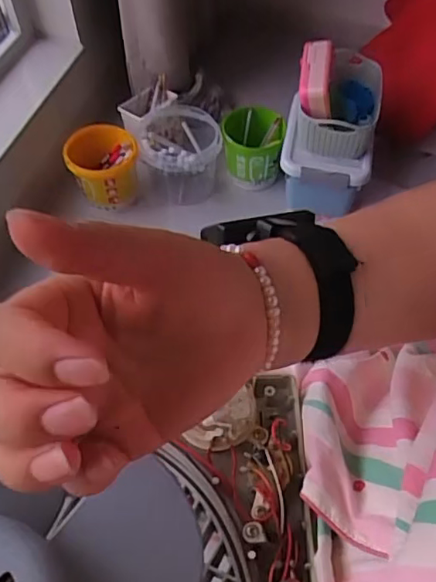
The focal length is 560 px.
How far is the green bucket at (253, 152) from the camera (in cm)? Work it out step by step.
Opposite edges: (253, 106), (253, 189)
Real size ≈ 18.0 cm
Apparent size = 189 − 106 = 83 px
Distance = focal length × real size / apparent size = 560 × 18.0 / 83 = 121.4 cm
